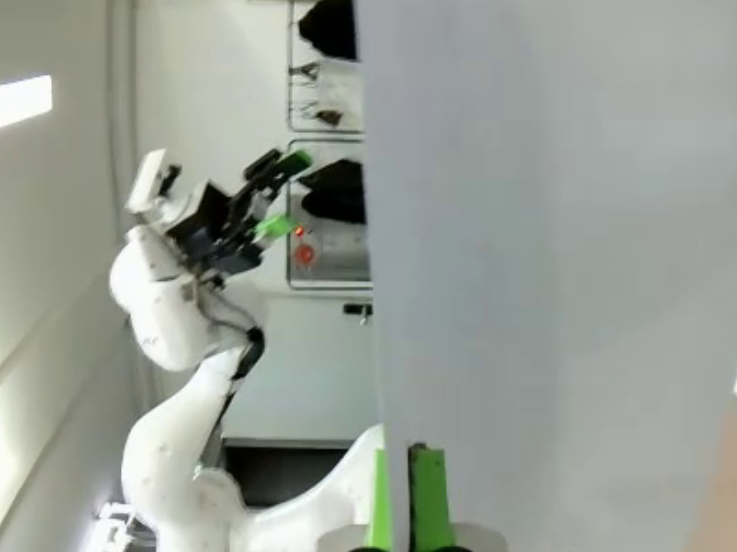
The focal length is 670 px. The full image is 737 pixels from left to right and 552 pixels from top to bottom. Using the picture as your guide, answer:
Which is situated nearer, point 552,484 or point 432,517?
point 432,517

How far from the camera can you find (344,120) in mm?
4118

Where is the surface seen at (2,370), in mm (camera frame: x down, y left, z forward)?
(396, 1566, 2523)

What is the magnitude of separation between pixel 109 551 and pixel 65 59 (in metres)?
2.73

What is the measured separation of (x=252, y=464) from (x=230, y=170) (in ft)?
7.17

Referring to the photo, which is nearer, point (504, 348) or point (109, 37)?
point (504, 348)

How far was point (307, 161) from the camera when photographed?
2.340 feet

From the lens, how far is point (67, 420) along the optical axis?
3147 mm

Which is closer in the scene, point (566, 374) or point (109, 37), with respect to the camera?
point (566, 374)

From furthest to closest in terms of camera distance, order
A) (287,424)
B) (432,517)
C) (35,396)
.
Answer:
1. (287,424)
2. (35,396)
3. (432,517)

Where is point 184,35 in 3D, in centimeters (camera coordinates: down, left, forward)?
(-154.2, 119.7, 399.2)

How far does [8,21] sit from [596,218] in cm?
313.2

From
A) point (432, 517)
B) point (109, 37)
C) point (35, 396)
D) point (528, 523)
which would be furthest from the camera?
point (109, 37)

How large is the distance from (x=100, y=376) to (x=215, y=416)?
3058 millimetres

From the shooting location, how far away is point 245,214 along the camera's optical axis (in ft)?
2.27

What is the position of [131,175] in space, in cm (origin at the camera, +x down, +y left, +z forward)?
(-65.4, 155.4, 413.1)

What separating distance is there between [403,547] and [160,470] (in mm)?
859

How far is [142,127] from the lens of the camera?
164.85 inches

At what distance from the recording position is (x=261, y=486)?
15.927ft

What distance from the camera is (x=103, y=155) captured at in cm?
378.3

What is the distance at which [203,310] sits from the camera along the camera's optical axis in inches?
30.21

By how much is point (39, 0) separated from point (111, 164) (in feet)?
4.23

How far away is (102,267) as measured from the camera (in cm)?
375.9
